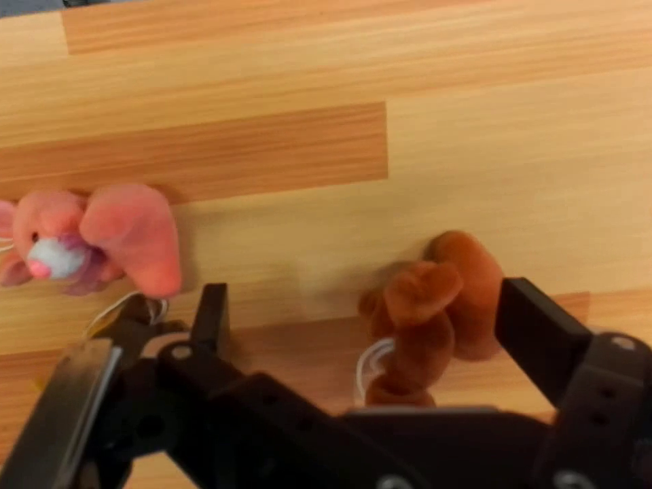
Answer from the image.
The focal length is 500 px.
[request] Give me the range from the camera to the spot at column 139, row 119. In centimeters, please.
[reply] Around 19.2 centimeters.
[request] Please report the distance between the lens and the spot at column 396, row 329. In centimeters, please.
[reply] It's 19.0 centimeters away.
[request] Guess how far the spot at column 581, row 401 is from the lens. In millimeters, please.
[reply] Its depth is about 93 millimeters.
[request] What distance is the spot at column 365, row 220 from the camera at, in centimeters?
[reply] Looks like 21.3 centimeters.
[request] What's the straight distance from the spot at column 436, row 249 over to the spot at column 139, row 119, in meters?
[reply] Looks like 0.133 meters.
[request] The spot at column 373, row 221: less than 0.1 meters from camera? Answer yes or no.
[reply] no
